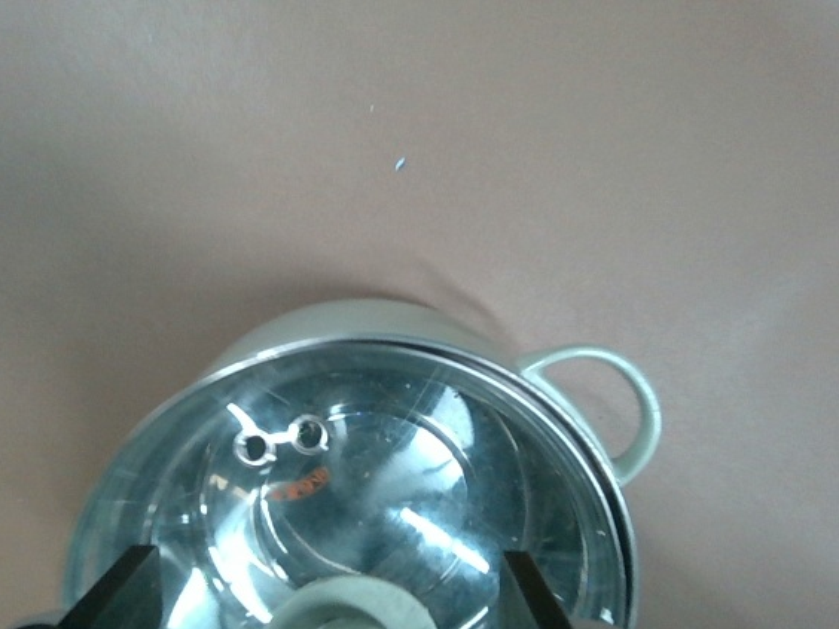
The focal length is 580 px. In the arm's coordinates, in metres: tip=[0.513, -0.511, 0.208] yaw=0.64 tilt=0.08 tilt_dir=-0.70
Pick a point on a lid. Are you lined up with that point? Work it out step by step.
Lid: at (378, 476)
Spot straight below the gripper: (343, 433)
Gap right in the picture ≈ 0.019 m
Gap up in the picture ≈ -0.029 m
Picture right, in the arm's axes = (cos(yaw), sin(yaw)) = (cos(0.64), sin(0.64)) = (0.802, 0.597)
Picture up, in the arm's axes = (-sin(yaw), cos(yaw)) = (-0.597, 0.802)
Move = gap right × picture right + gap up × picture up = 0.019 × (0.802, 0.597) + (-0.029) × (-0.597, 0.802) = (0.033, -0.012) m
Goal = tip + move = (0.513, -0.511) + (0.033, -0.012) = (0.546, -0.523) m
Length of the move = √(0.033² + (-0.012)²) = 0.035 m
Lined up (within 0.02 m)? 0.035 ≥ 0.02, so no
